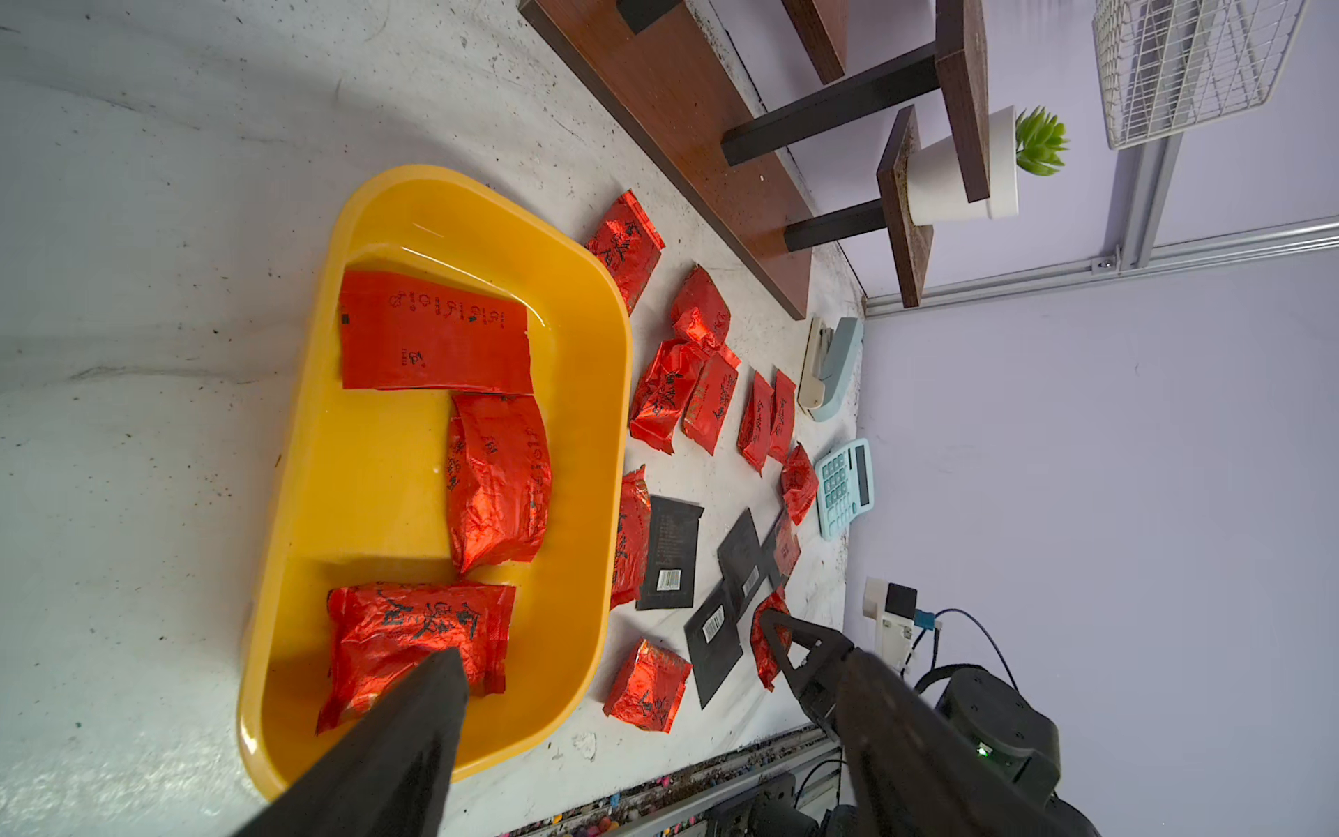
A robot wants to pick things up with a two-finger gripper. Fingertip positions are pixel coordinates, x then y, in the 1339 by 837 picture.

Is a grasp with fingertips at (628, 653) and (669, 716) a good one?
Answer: No

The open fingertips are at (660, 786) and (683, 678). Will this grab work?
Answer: No

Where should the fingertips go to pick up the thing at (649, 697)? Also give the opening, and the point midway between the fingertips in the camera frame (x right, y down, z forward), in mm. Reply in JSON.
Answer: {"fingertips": [[628, 740], [661, 633]], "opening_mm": 77, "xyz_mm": [-10, 209, 386]}

